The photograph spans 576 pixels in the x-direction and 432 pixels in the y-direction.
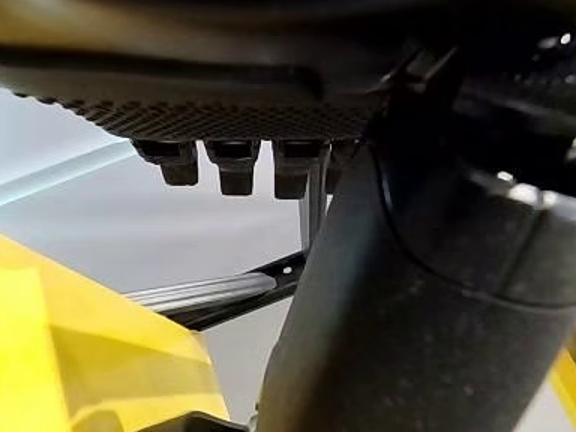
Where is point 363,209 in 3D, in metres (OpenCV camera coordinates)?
(0.010, -0.001, 0.059)

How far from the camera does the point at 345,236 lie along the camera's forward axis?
6.2cm

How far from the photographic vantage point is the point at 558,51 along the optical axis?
0.052 metres

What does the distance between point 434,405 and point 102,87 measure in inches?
2.40

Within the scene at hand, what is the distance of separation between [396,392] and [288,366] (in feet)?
0.062

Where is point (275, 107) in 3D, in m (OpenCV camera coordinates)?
(-0.002, -0.016, 0.067)

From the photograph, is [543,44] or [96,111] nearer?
[543,44]

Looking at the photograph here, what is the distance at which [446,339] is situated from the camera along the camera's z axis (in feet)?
0.187

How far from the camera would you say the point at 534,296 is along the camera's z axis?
0.054m

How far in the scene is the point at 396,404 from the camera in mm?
62

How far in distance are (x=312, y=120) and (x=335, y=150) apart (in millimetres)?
55

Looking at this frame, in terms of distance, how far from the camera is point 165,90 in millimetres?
60

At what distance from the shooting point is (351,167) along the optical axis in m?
0.066

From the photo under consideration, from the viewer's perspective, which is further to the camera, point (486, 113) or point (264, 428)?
point (264, 428)

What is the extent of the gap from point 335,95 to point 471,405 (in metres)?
0.045

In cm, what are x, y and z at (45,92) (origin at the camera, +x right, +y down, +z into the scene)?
(-3.3, -1.7, 6.0)

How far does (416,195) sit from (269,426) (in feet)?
0.164

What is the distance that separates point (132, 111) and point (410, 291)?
0.169ft

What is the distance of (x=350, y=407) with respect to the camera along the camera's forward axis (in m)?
0.065

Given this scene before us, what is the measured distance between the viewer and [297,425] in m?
0.072
